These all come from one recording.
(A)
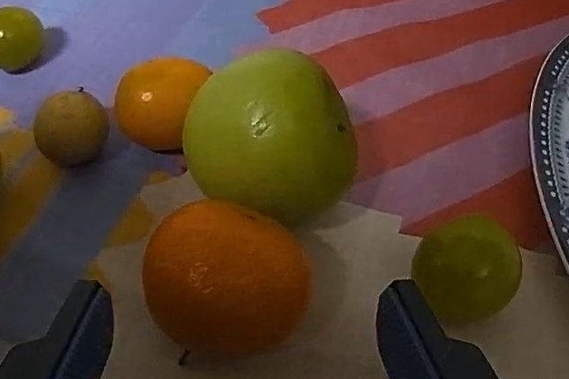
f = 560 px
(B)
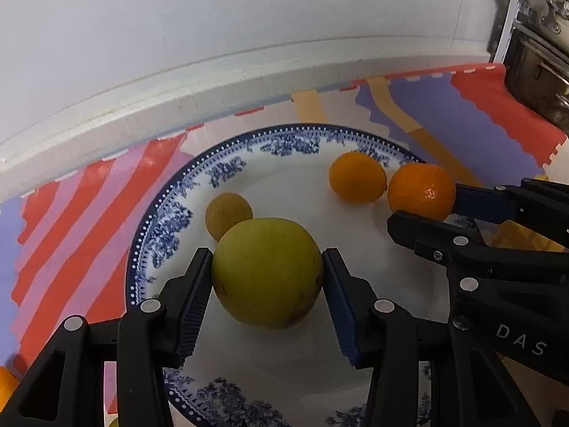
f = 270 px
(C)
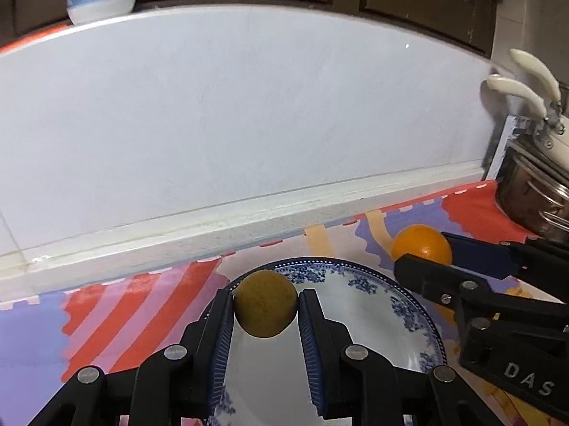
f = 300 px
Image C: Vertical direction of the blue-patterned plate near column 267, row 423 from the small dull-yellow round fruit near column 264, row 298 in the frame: down
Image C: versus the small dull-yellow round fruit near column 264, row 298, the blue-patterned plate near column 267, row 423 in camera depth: farther
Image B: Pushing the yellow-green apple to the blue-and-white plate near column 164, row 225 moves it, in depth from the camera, farther
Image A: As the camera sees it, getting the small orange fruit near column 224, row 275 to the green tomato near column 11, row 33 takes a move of 9.1 cm to the left, 7.3 cm up and 9.5 cm forward.
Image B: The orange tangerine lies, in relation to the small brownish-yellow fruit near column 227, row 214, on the right side of it in the image.
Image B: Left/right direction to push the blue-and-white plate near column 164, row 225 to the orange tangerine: right.
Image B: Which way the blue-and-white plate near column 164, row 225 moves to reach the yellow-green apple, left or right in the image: right.
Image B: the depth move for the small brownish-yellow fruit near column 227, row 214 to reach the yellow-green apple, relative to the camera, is closer
